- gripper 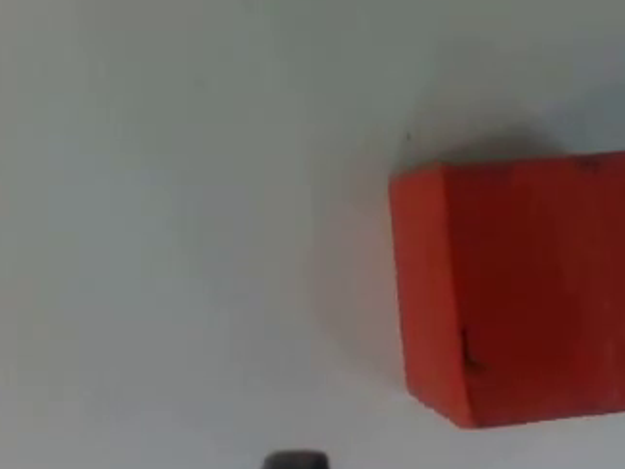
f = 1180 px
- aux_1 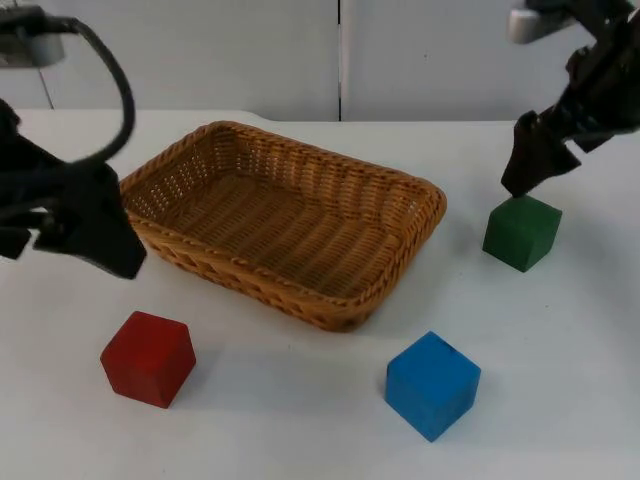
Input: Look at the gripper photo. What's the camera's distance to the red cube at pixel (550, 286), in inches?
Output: 8.6 inches
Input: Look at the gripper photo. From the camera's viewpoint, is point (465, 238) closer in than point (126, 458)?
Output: Yes
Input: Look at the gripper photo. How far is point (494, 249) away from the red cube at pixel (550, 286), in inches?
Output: 0.5 inches
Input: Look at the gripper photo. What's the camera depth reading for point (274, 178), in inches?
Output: 10.3 inches
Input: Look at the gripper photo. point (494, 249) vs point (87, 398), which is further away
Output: Point (87, 398)
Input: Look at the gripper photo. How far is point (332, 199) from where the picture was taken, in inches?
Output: 10.4 inches
